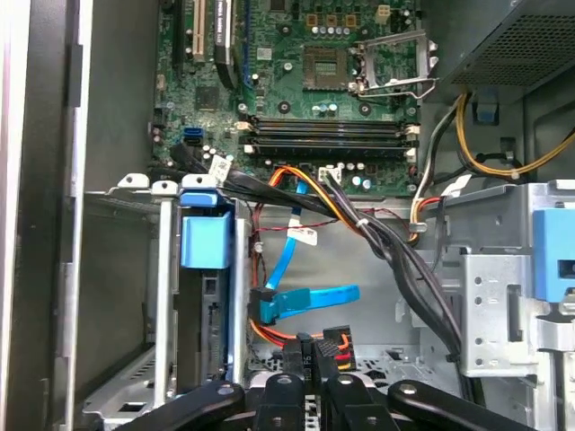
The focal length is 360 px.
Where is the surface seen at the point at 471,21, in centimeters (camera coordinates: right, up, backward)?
(13.3, 14.2, -25.2)

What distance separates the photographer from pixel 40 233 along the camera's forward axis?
164 millimetres

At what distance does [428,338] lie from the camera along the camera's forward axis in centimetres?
30.8

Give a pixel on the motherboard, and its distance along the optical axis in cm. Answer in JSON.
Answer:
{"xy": [332, 81], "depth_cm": 32.9}

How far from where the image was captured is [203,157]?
1.058ft

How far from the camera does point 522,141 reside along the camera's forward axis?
33.9 cm

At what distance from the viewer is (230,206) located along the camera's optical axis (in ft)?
0.630

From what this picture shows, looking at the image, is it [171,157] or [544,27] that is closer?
[544,27]

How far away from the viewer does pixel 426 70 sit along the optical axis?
1.008 ft

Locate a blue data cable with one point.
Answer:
[305,301]

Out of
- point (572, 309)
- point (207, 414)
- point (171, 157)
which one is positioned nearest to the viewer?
point (207, 414)

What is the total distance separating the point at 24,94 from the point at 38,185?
0.044 meters

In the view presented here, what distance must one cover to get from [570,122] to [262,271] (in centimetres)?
28.3

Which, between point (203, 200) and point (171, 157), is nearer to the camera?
point (203, 200)

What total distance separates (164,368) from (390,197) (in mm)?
241

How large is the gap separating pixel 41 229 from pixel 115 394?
0.102 meters

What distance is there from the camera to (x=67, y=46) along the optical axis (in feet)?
0.562

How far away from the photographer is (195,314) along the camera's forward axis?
184mm

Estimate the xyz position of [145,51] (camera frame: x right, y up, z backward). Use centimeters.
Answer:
(-11.9, 14.3, -30.1)

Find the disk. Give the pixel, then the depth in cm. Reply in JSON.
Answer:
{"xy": [203, 242], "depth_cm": 18.0}
